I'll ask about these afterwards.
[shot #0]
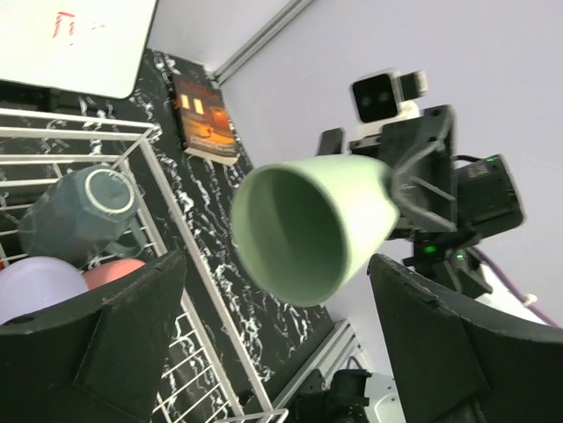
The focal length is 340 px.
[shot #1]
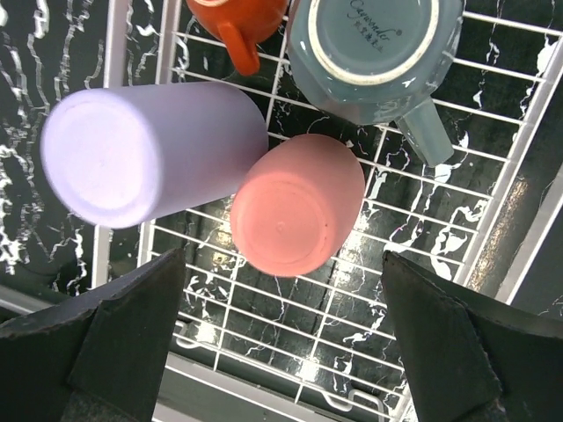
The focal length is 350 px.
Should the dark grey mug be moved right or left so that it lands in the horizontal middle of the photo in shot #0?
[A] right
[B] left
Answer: [A] right
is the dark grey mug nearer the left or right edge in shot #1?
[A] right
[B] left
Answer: [A] right
